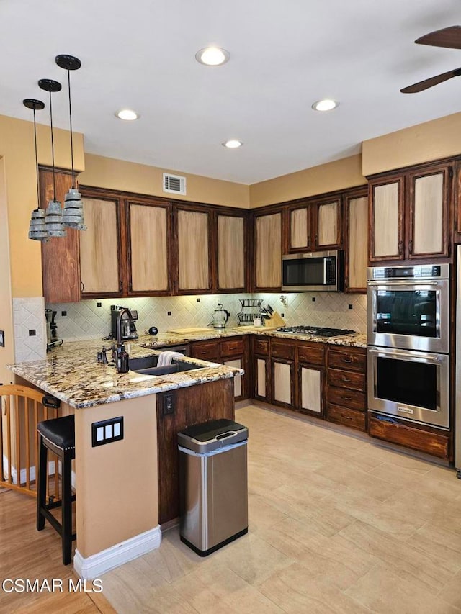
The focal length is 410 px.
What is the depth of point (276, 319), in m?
5.484
